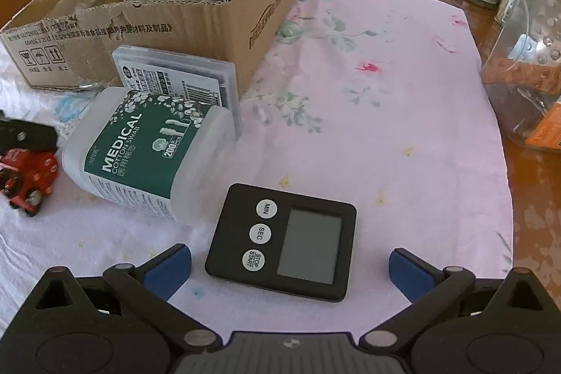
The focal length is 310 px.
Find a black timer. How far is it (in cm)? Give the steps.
Location: (285, 240)
Endpoints: (216, 229), (351, 254)
Size in the image = √((351 - 216)² + (254 - 229)²) = 137 px
Physical size ≈ 6.7 cm
Depth = focal length · physical size / size in the image = 310 · 6.7 / 137 = 15.2 cm
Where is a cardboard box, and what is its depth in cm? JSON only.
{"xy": [228, 15], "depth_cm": 14.2}
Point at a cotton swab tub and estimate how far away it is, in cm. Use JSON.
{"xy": [145, 151], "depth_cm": 13.2}
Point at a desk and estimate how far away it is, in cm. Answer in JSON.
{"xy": [384, 102], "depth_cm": 20.5}
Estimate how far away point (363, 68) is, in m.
0.23
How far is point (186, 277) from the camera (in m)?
0.12
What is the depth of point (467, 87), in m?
0.22
